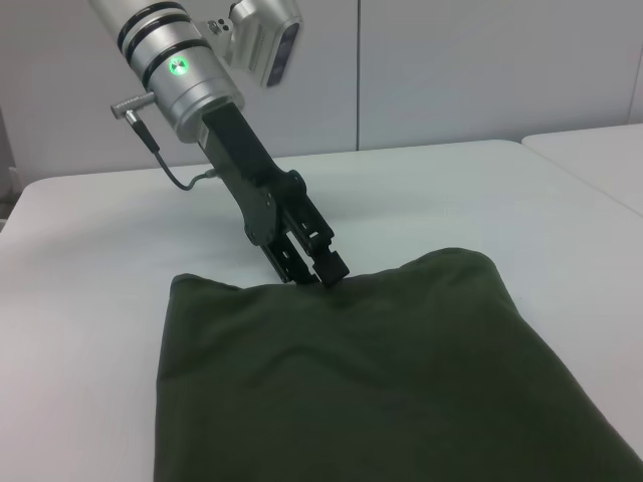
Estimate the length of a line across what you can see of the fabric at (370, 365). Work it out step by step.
Real size ≈ 25.5 cm
Edges: (160, 365), (564, 365)
Size in the image = 564 - 160 = 404 px
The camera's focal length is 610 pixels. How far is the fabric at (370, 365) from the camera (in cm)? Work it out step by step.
Distance = focal length · real size / size in the image = 610 · 25.5 / 404 = 38.5 cm
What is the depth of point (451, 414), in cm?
34.7
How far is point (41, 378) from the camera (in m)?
0.392
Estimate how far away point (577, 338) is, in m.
0.415
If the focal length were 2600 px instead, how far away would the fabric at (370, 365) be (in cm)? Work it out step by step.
Distance = focal length · real size / size in the image = 2600 · 25.5 / 404 = 164.1 cm
